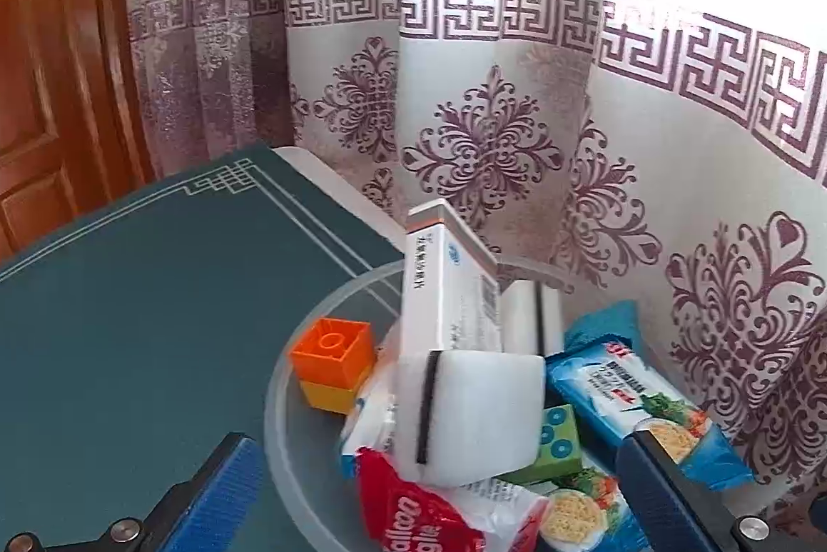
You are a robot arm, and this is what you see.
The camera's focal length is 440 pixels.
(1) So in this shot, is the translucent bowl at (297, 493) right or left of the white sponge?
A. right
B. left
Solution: B. left
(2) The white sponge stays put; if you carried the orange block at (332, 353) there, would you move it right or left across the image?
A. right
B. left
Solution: A. right
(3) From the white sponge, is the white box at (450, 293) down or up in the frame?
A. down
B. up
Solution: B. up
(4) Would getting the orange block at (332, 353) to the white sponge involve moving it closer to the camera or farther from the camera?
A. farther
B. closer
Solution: B. closer
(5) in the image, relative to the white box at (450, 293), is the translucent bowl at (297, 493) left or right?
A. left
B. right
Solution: A. left
